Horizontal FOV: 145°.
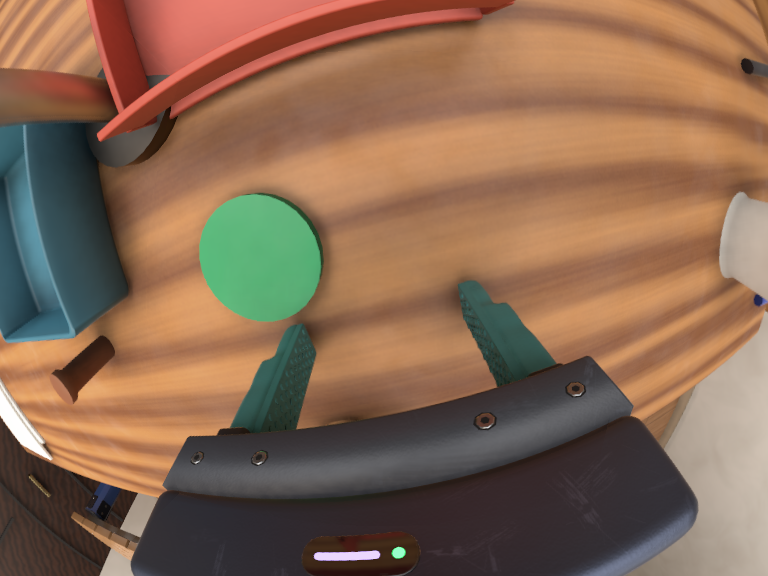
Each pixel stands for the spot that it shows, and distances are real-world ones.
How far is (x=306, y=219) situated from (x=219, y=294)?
61 millimetres

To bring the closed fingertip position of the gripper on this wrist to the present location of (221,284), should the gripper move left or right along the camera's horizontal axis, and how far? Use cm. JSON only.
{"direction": "left", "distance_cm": 8.2}

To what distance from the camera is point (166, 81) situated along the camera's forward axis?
0.062 meters

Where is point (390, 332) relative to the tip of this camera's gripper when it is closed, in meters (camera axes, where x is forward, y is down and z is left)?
(0.008, 0.007, -0.004)

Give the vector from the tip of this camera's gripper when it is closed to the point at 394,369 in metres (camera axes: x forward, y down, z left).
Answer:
(0.017, 0.030, -0.006)

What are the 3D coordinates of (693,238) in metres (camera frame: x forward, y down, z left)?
(0.139, -0.037, -0.231)

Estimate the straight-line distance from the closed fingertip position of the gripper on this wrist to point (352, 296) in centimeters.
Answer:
2.0

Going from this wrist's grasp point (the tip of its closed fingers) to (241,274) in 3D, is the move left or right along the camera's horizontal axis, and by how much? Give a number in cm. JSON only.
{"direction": "left", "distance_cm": 6.9}

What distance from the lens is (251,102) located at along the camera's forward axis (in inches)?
4.40

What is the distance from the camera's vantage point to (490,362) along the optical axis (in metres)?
0.105

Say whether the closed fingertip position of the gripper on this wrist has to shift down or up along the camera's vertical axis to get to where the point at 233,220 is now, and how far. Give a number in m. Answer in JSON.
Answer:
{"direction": "up", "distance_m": 0.048}

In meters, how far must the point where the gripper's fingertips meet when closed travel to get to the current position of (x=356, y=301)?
0.017

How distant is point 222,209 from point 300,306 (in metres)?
0.060

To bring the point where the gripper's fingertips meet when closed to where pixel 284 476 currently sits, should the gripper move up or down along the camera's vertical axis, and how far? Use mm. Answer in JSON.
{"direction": "down", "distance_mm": 23}

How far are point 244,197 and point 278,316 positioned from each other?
6.0 centimetres

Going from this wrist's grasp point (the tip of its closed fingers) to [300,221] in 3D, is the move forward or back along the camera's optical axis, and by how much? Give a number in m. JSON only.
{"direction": "back", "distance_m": 0.024}

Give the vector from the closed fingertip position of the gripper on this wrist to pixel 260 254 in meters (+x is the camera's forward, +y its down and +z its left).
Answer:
(-0.019, -0.032, 0.057)

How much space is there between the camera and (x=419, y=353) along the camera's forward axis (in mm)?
165

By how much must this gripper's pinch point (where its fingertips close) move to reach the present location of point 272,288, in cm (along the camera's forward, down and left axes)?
(-1.2, -1.6, 5.3)

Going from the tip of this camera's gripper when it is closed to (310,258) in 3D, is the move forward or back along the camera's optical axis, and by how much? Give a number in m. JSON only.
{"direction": "back", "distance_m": 0.018}
